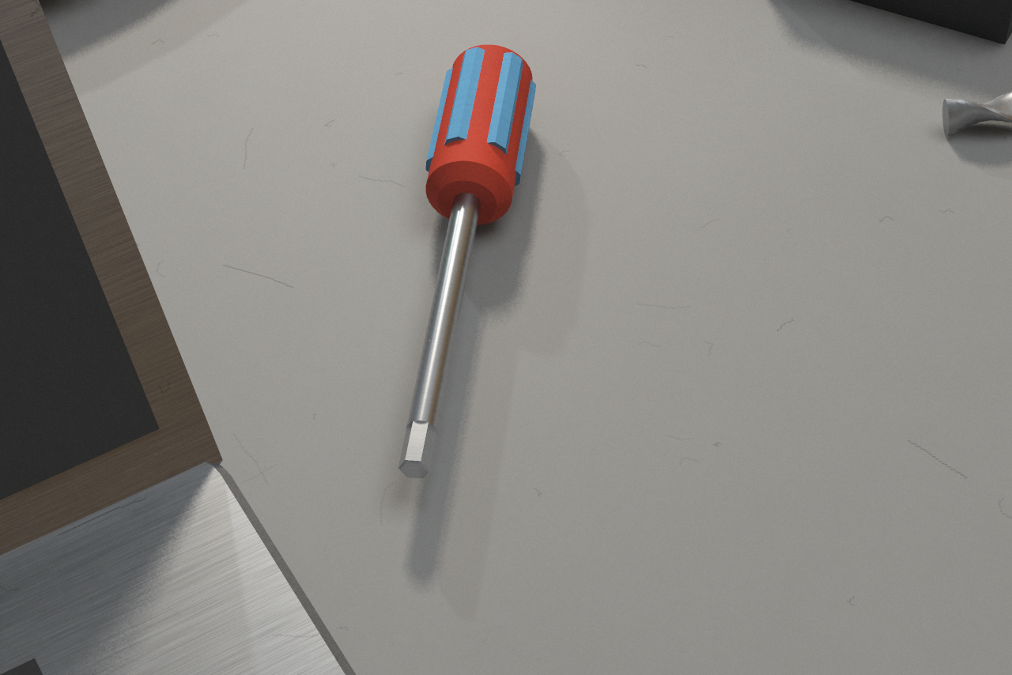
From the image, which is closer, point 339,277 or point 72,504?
point 72,504

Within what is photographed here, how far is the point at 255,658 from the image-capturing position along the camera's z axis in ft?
1.045

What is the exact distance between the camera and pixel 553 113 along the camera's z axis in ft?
1.421

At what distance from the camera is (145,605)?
32.7 cm

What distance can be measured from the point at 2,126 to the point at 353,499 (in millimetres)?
97

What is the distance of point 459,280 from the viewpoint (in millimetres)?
379

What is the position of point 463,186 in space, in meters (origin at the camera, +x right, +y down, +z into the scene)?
(-0.009, -0.033, 0.394)

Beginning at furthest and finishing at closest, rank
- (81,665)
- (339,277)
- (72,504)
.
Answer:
(339,277) → (72,504) → (81,665)

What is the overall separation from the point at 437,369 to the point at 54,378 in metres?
0.075

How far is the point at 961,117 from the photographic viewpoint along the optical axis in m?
0.418

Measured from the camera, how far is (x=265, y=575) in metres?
0.330

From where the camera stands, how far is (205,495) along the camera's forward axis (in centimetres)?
34.3

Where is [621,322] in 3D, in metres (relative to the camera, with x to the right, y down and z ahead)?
(0.024, -0.003, 0.386)

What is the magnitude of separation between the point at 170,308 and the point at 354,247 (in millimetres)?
43

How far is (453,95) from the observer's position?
1.352 feet

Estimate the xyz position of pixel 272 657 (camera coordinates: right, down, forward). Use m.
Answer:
(-0.041, 0.056, 0.318)

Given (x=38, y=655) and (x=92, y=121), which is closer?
(x=38, y=655)

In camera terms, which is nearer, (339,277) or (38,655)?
(38,655)

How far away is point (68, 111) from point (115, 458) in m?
0.065

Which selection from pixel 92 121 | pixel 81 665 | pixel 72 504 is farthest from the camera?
pixel 92 121

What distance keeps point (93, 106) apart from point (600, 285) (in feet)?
0.450

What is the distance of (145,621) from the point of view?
325 millimetres

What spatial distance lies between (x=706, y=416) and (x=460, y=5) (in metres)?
0.148
